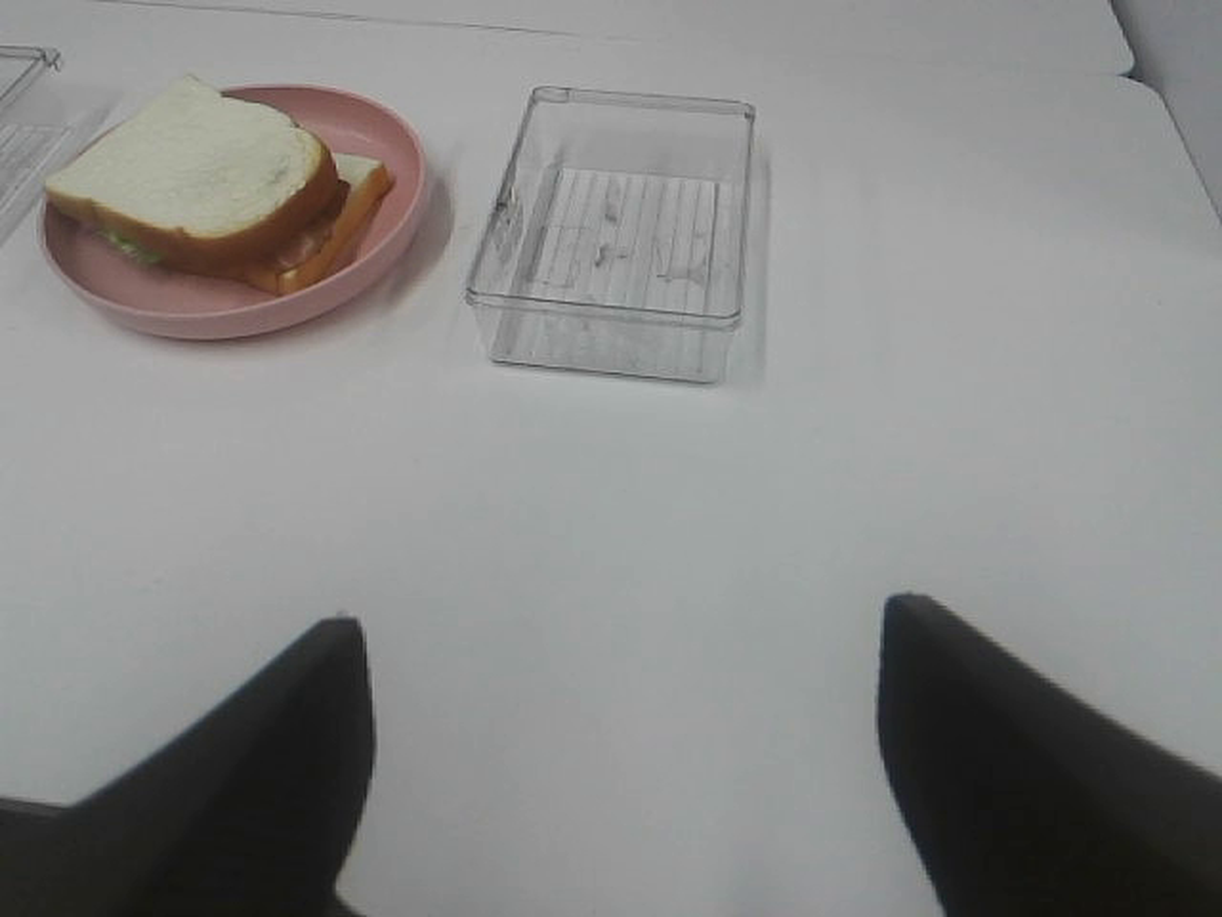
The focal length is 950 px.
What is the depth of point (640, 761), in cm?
35.1
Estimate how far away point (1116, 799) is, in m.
0.074
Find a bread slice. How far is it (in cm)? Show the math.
Location: (205, 180)
Edge pixels: (126, 240), (287, 117)
Apparent size = √((287 - 126)² + (240 - 117)²) = 203 px
Physical size ≈ 10.5 cm
Depth = focal length · physical size / apparent size = 950 · 10.5 / 203 = 49.1 cm
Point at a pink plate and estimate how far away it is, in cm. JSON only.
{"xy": [155, 300], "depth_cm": 49.9}
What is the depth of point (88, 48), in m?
0.675
